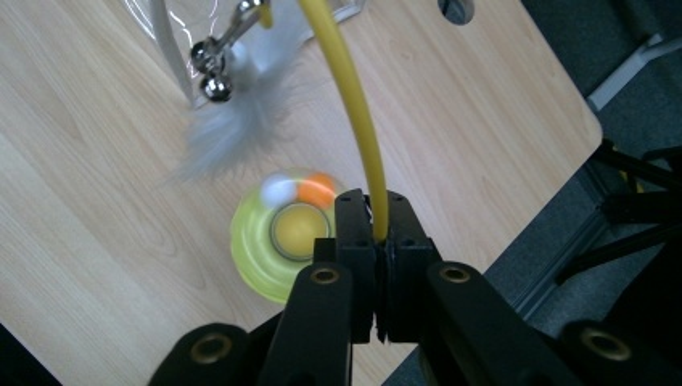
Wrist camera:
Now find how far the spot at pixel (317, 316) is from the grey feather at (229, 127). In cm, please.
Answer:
I'd say 28.2 cm.
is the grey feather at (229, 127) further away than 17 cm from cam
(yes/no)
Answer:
Yes
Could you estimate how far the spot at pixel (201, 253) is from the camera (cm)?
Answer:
It's about 29.9 cm away.
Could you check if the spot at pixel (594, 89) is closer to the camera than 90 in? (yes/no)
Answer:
Yes
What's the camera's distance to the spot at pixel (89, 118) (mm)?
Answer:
About 282 mm from the camera.
